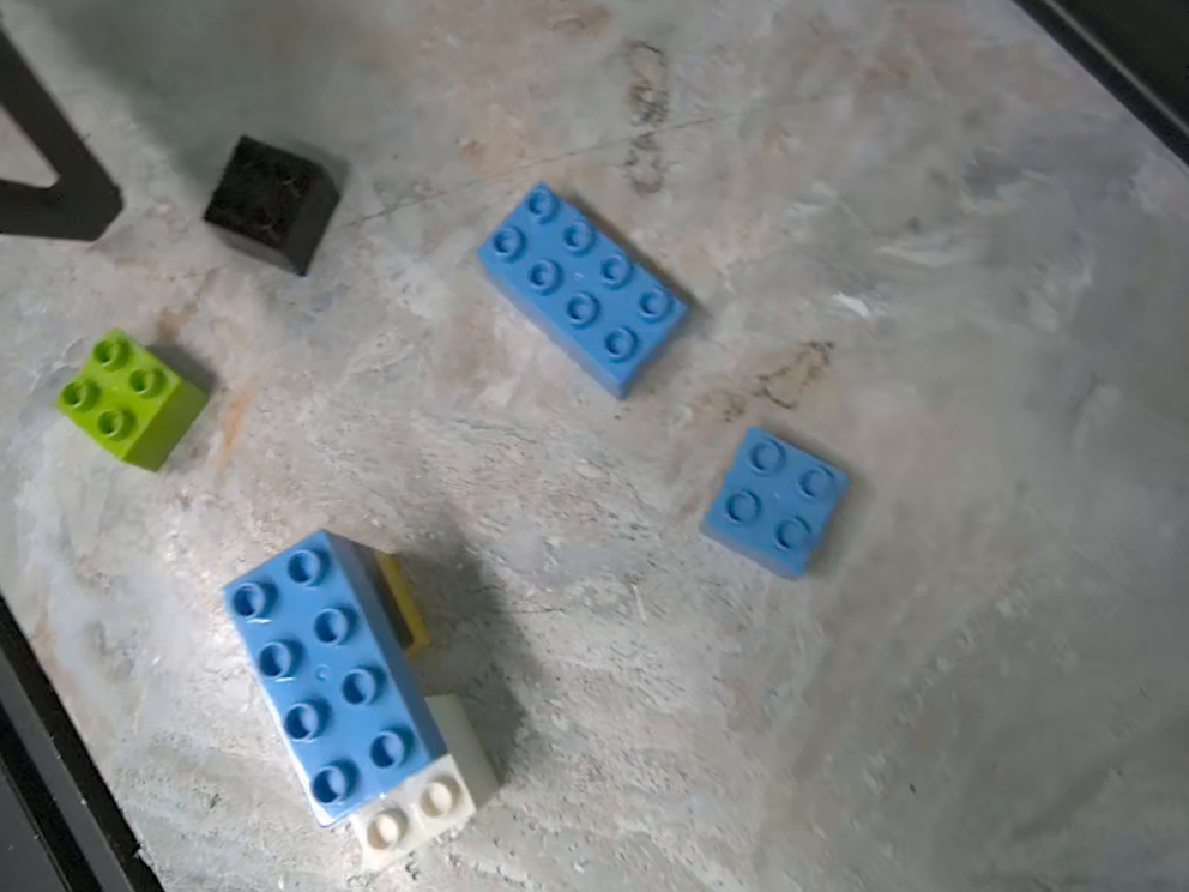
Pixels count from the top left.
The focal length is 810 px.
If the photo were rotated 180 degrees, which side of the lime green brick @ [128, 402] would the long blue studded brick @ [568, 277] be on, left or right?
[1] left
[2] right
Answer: 1
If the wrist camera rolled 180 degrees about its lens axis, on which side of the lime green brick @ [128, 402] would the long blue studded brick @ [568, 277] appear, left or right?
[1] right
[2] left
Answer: 2
